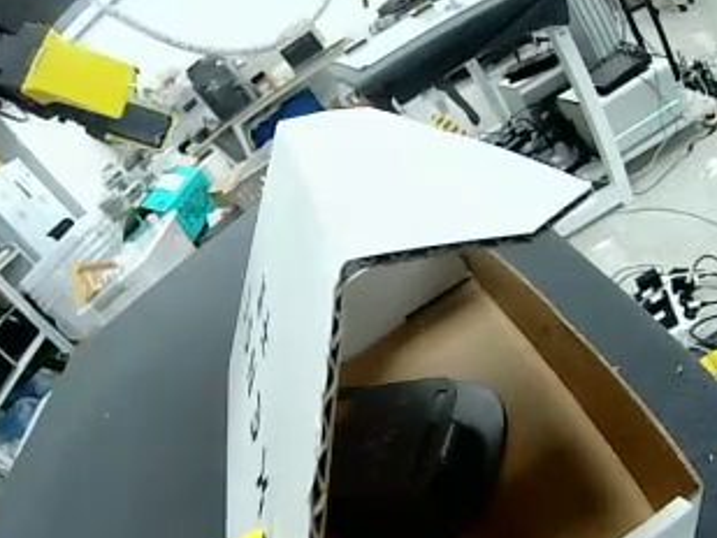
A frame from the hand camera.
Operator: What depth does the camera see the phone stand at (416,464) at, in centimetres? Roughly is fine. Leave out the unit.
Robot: 17
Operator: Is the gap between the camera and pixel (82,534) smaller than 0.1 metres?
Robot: no
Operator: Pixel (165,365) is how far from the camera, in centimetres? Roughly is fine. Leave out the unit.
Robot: 43
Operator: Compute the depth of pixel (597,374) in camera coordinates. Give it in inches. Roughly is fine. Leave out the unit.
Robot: 6
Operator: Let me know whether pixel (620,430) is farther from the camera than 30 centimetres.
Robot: no
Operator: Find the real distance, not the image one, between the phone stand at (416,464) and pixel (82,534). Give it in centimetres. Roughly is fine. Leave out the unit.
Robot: 27
